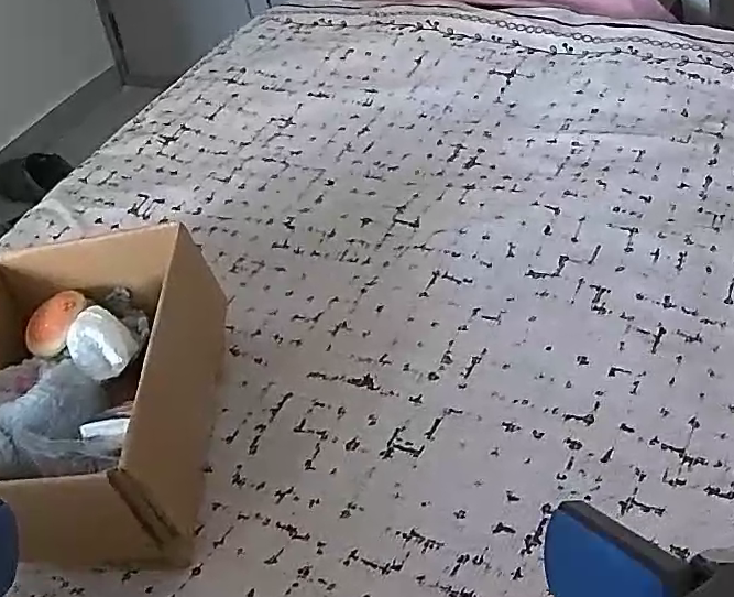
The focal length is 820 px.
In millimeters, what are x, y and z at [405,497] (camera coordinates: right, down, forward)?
(22, 106, 432)

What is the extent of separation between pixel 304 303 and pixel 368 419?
12.1 cm

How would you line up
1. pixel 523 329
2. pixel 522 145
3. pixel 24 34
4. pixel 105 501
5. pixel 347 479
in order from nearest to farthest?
pixel 105 501 → pixel 347 479 → pixel 523 329 → pixel 522 145 → pixel 24 34

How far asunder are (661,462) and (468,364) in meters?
0.134

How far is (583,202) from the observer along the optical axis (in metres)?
0.592

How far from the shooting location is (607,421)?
448 millimetres

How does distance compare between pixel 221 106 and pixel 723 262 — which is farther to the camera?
pixel 221 106

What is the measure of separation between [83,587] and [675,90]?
623mm

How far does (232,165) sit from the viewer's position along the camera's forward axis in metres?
0.726

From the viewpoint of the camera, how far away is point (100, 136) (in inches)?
70.66

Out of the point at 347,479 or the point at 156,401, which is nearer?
the point at 156,401

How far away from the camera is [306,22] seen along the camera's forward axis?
0.924 metres

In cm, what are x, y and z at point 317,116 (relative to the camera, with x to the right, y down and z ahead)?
(-4.5, -17.3, 76.6)

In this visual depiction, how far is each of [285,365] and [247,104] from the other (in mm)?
367

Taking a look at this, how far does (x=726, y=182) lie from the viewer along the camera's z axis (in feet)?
1.929

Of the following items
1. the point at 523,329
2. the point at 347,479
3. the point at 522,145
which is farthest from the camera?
the point at 522,145

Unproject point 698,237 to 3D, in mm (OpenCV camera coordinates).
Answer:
(233, -43, 544)

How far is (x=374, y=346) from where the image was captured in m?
0.524

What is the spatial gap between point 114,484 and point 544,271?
0.316 meters

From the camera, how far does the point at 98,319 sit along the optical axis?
1.586ft

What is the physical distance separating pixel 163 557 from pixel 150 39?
1681mm

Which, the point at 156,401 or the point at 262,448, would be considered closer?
the point at 156,401

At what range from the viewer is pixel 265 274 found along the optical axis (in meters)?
0.602
